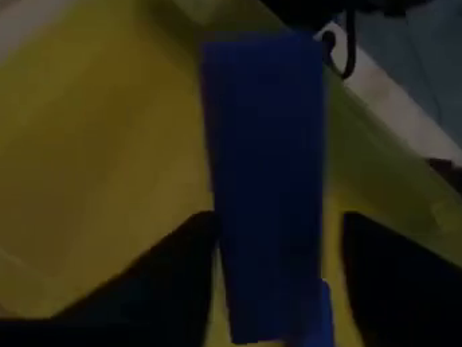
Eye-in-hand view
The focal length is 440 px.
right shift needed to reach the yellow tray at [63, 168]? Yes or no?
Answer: No
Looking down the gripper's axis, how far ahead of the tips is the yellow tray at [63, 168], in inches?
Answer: About 3.4 in along the axis.
